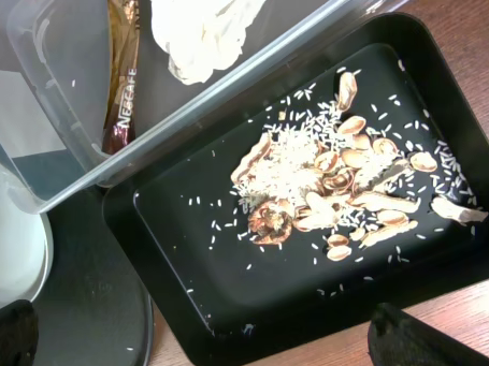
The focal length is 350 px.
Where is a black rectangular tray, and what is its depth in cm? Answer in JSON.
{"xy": [250, 299], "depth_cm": 32.3}
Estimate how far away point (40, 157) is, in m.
0.28
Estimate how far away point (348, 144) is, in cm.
27.1
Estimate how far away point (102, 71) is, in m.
0.32
